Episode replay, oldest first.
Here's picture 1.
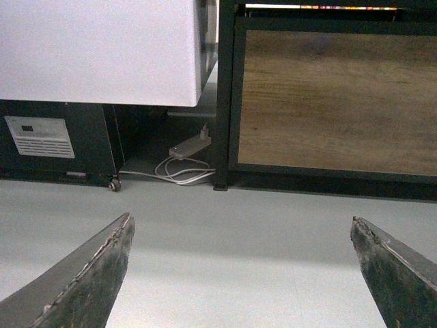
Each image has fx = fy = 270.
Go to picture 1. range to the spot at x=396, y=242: 8.2 cm
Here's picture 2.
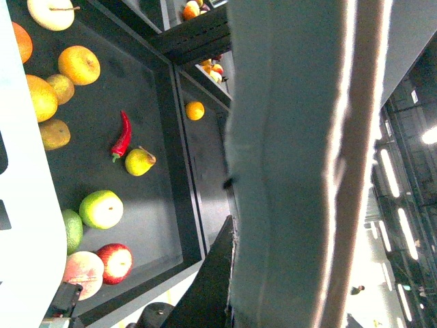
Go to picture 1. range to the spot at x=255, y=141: 91.6 cm
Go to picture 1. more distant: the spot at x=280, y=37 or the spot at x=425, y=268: the spot at x=280, y=37
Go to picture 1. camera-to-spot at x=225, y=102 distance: 84.7 cm
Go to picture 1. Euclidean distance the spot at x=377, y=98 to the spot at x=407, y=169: 30.3 cm
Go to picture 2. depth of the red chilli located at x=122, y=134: 69.3 cm
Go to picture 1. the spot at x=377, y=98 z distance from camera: 80.9 cm
